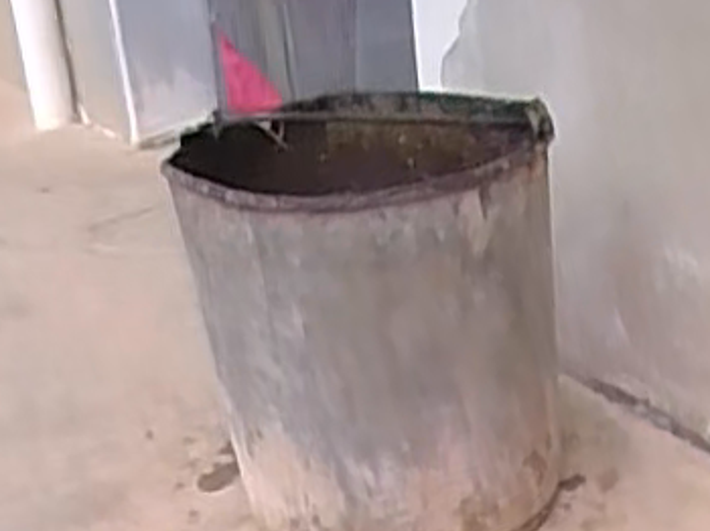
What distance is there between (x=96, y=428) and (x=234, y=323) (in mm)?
359

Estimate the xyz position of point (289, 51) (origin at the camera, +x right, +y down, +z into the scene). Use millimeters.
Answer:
(-116, -378, 2207)

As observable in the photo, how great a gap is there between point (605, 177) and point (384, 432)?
339 millimetres

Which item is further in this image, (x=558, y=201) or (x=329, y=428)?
(x=558, y=201)

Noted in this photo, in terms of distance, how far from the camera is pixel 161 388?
4.110ft

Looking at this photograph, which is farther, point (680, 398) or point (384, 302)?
point (680, 398)

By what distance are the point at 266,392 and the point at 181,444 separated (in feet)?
0.951

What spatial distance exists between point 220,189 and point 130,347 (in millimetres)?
621

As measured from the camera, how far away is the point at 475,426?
891 millimetres

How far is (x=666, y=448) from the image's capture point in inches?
41.52

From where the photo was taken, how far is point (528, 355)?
36.10 inches

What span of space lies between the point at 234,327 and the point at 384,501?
17.0 cm

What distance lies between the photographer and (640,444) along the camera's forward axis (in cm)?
106.4

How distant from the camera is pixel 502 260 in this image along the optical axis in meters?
0.881

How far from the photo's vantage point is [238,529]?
102.0 cm

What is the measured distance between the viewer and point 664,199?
102.8 centimetres

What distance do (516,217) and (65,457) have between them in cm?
52.7

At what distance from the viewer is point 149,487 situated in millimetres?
1102

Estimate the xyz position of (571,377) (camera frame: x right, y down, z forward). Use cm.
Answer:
(20.4, 10.7, 116.1)

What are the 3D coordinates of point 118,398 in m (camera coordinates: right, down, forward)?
(-0.243, 0.137, 1.275)
